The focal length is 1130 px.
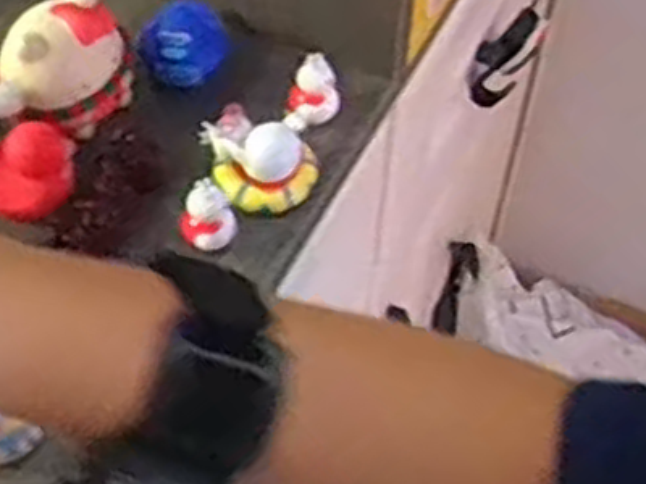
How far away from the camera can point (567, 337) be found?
1.131 meters

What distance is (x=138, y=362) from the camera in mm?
279

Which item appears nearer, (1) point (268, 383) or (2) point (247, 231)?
(1) point (268, 383)

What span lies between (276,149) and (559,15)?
647 millimetres

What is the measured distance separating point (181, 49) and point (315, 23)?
0.077 meters

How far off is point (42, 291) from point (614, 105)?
918mm

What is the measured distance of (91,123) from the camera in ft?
1.811

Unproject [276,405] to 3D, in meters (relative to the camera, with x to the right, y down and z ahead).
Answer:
(-0.012, 0.043, 0.295)

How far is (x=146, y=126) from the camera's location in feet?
1.940

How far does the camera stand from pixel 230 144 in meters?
0.526

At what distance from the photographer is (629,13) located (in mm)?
1025

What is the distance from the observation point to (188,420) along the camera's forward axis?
0.940ft

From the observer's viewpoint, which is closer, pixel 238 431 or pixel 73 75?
pixel 238 431

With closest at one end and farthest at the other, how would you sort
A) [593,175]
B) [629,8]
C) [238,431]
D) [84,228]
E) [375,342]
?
[238,431], [375,342], [84,228], [629,8], [593,175]

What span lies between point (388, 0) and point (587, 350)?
665mm

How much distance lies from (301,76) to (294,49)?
6.0 centimetres

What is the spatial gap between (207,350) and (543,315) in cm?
88.7

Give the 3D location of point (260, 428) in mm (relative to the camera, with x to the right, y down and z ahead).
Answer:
(-16, 48, 291)

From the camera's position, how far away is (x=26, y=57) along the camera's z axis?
0.524 meters

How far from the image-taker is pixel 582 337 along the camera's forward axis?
1.133m

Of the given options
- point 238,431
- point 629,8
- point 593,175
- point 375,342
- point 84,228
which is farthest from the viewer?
point 593,175

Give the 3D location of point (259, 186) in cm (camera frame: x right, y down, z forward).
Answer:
(-3.0, -2.6, 52.9)

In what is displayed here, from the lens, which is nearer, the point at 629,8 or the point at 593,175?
the point at 629,8
